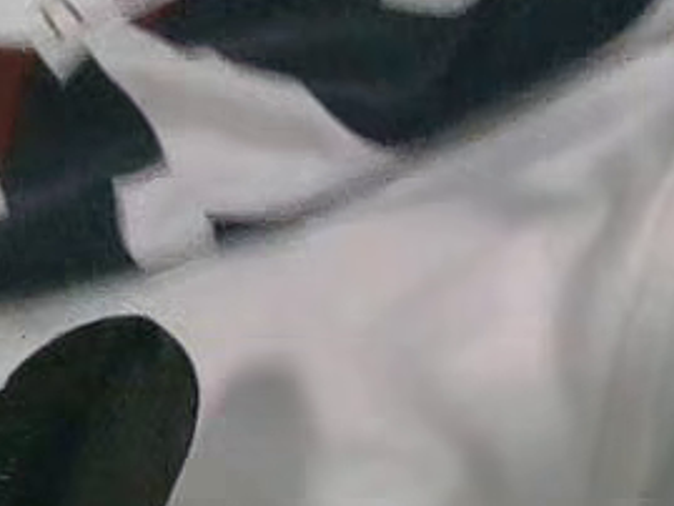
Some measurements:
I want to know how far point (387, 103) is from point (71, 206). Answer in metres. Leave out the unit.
0.056

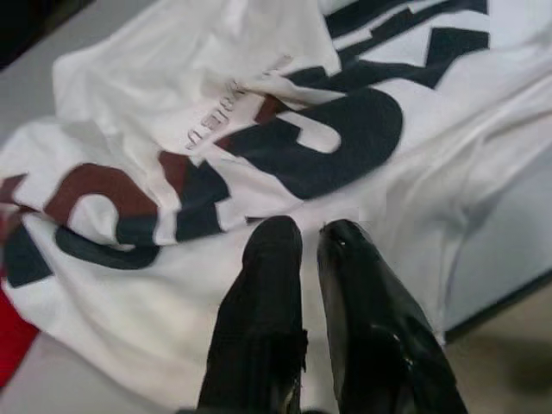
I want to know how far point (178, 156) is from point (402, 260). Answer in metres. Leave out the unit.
0.143

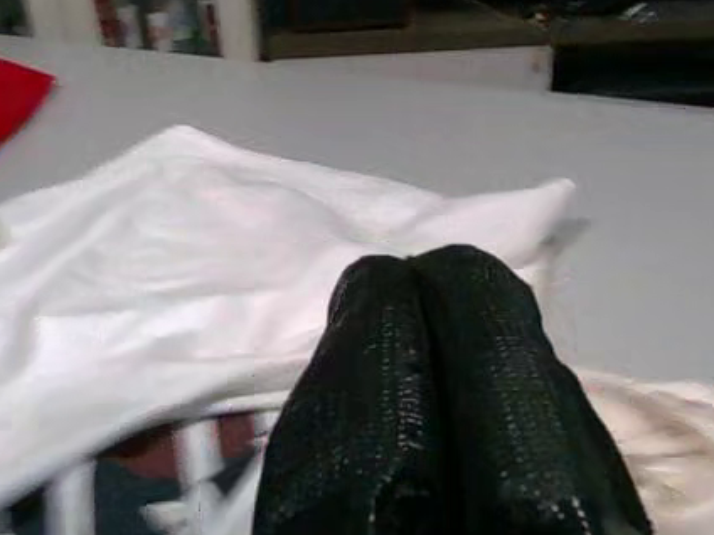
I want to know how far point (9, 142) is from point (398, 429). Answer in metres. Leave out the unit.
0.691

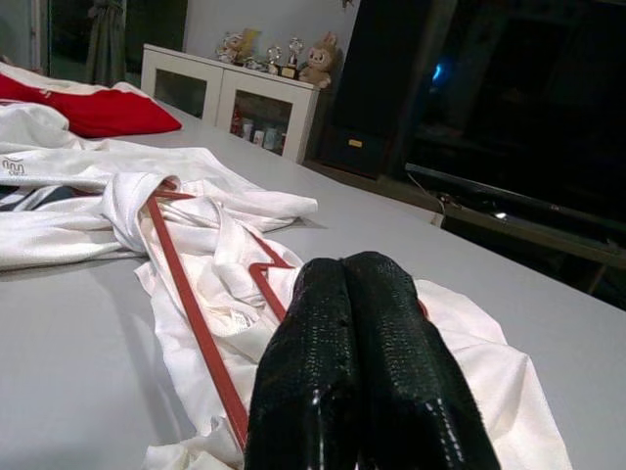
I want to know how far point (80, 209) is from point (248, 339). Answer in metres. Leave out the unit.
0.219

